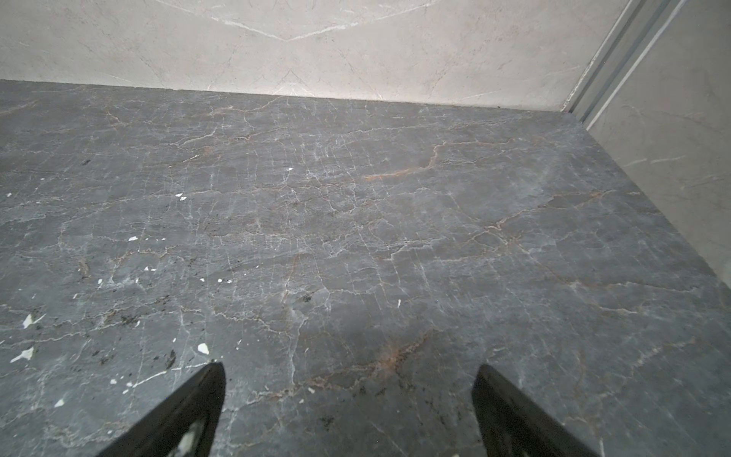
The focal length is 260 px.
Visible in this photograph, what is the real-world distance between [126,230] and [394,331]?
0.24 metres

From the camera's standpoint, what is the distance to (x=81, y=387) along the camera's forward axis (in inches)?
5.98

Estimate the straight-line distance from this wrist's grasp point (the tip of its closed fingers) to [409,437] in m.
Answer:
0.08

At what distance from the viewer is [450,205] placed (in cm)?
25.0

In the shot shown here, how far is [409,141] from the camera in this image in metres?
0.32

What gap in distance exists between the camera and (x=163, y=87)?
412mm

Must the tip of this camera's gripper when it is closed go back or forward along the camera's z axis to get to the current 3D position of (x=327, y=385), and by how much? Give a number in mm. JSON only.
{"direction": "forward", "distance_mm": 61}

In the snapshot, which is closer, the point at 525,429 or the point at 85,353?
the point at 525,429

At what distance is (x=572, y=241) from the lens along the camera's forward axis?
0.23 metres

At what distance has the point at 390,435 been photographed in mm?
141

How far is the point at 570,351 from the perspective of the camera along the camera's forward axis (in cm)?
17.0

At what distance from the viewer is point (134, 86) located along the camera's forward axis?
411 mm

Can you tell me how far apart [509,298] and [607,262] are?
0.10 m

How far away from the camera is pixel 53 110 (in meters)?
0.34

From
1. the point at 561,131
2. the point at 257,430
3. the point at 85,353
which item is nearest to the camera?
the point at 257,430

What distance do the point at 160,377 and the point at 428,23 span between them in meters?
0.44

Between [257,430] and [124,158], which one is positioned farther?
[124,158]

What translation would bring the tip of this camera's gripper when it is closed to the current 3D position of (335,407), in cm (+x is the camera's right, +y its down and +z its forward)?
(-1.0, 4.8, 5.4)

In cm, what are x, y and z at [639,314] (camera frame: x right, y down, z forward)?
(20.9, 6.0, 18.7)

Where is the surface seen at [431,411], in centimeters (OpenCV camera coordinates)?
(4.5, 10.1, 14.8)

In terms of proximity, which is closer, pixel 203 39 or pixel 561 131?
pixel 561 131

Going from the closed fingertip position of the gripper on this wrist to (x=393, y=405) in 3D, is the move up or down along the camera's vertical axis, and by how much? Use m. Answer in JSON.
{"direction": "down", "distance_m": 0.048}

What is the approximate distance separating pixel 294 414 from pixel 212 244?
0.14 m

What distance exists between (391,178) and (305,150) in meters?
0.11

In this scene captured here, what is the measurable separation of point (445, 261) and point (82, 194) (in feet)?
1.13

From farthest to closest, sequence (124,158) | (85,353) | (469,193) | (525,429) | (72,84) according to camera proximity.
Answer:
(72,84) → (124,158) → (469,193) → (85,353) → (525,429)

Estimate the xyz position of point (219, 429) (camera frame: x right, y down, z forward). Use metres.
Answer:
(-0.074, 0.105, 0.141)
